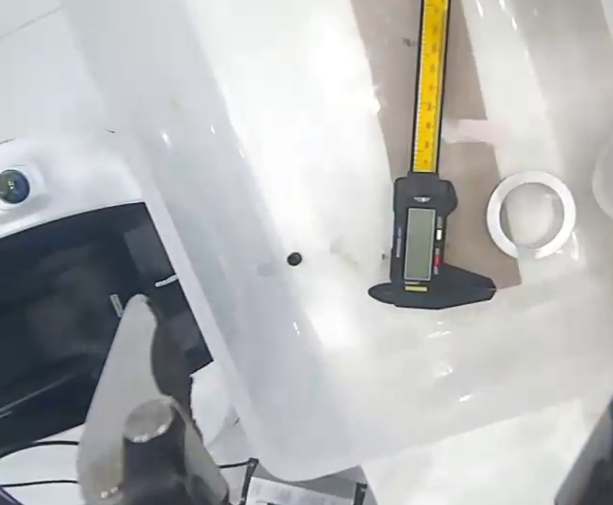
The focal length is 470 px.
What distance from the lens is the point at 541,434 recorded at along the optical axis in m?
0.267

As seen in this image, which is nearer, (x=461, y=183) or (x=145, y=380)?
(x=145, y=380)

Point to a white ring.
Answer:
[532, 214]

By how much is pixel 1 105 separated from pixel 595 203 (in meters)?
1.232

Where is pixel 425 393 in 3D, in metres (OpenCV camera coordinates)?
(0.074, 0.089, 0.282)

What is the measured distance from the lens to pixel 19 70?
3.609 ft

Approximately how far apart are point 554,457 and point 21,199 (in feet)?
2.515

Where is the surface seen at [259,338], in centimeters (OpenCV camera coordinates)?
(-2.2, 4.3, 23.7)

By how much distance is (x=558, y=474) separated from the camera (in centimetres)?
26.8

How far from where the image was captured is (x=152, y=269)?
86.6 centimetres

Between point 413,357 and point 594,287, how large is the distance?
117 millimetres

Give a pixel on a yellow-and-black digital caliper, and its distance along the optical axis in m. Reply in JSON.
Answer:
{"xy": [425, 102], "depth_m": 0.249}

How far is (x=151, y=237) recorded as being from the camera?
0.856 m

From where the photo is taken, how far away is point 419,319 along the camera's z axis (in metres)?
0.276

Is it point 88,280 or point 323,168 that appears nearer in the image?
point 323,168

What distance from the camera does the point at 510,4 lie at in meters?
0.240

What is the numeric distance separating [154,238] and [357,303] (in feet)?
2.098

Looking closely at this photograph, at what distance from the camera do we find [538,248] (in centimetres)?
24.0

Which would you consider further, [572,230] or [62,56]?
[62,56]
